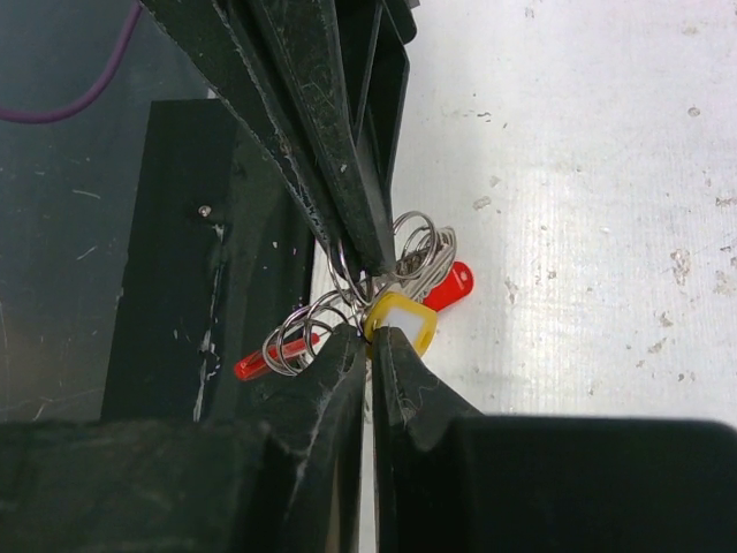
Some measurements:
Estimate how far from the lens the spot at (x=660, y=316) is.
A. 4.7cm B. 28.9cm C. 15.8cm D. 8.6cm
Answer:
B.
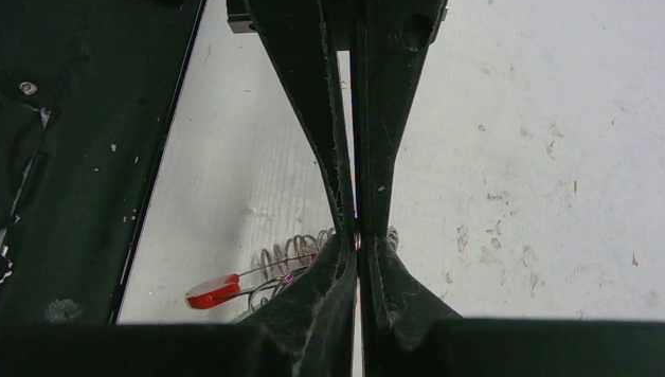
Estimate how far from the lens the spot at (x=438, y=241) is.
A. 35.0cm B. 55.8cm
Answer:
A.
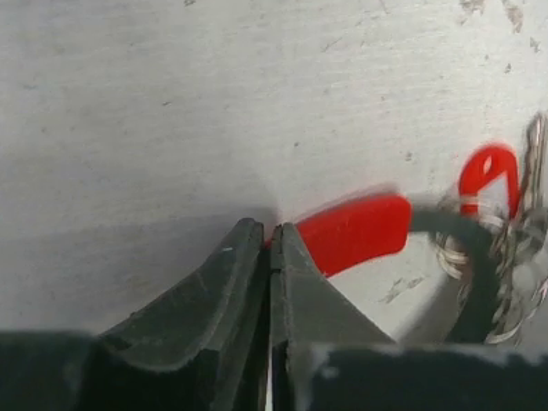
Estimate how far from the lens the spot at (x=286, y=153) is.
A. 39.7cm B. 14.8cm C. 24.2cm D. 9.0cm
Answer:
B.
